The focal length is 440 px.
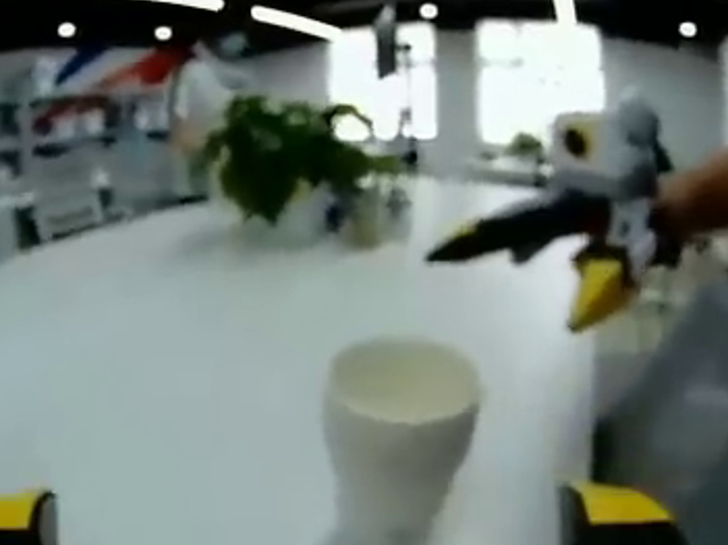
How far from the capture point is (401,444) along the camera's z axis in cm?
16.9

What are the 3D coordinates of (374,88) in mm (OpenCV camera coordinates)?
(206, -2517, 5691)

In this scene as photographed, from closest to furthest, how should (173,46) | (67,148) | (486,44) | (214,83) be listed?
(214,83), (67,148), (486,44), (173,46)

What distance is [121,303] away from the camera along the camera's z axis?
1.847 feet

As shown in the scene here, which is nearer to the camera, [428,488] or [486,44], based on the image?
[428,488]

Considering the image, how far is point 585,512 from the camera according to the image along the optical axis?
8.7 cm

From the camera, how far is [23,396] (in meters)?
0.326

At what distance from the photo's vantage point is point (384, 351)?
211 millimetres

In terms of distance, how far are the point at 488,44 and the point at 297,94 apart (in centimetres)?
287.2

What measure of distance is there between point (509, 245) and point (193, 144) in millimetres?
1442

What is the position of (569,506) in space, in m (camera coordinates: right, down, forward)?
(0.059, 0.061, 0.099)

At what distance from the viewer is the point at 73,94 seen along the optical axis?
4252 mm

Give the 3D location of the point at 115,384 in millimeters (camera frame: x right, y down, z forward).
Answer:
(-237, 106, 367)

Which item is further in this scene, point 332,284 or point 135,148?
point 135,148

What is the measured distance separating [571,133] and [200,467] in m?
0.358

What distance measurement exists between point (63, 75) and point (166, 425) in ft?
18.756

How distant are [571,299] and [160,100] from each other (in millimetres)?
5886

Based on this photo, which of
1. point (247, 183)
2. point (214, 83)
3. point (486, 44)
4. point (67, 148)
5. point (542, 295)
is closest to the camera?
point (542, 295)

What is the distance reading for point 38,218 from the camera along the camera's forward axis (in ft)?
7.253

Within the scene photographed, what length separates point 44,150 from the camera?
13.126ft

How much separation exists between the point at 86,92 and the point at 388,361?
5.899 metres

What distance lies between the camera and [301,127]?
2.477 ft

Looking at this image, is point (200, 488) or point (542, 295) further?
point (542, 295)
